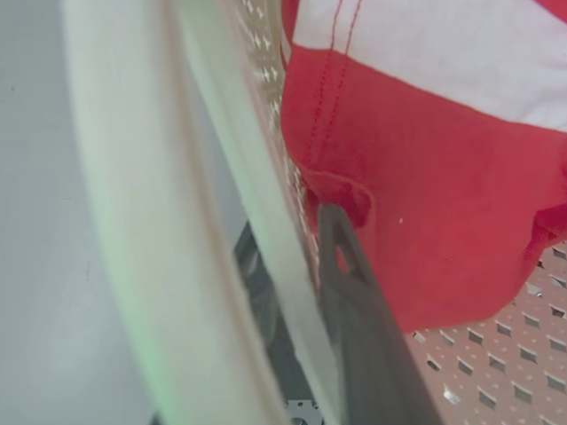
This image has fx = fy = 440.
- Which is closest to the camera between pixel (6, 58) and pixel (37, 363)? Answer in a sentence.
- The closer one is pixel (6, 58).
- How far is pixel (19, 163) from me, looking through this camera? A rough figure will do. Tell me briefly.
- 45 centimeters from the camera.
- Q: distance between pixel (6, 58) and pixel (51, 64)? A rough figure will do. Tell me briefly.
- Best guess: 4 centimeters.
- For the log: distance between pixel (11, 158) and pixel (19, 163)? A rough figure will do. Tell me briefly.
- Straight line: 1 centimeter.
